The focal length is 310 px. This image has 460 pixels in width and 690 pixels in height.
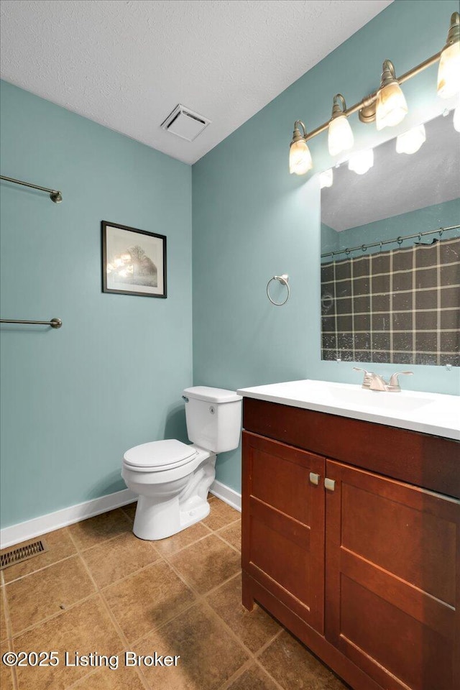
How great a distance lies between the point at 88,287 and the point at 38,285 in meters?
0.27

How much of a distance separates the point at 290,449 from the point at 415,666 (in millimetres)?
585

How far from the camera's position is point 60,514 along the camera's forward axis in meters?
1.83

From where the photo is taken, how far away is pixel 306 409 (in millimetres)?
1008

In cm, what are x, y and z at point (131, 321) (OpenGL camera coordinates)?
(-67, 16, -213)

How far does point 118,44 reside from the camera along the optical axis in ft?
4.71

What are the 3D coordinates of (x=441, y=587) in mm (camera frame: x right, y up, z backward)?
(485, -556, -711)

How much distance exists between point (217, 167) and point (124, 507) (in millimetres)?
2403

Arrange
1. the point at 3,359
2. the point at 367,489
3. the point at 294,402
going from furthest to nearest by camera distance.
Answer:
the point at 3,359
the point at 294,402
the point at 367,489

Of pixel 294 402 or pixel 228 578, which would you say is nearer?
pixel 294 402

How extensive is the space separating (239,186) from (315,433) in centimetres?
165

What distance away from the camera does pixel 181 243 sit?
2.38 metres

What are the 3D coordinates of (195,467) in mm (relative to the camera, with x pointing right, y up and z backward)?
(-200, -719, -1820)

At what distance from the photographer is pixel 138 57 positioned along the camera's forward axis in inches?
58.9

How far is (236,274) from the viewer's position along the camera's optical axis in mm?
2029

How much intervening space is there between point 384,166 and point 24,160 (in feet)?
6.05

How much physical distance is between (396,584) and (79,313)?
192cm

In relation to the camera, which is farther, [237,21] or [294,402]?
[237,21]

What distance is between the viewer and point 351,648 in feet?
2.94

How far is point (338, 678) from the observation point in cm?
101

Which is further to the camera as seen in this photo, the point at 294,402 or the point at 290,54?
the point at 290,54

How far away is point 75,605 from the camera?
129 cm

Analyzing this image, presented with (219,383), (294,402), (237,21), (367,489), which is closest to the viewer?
(367,489)
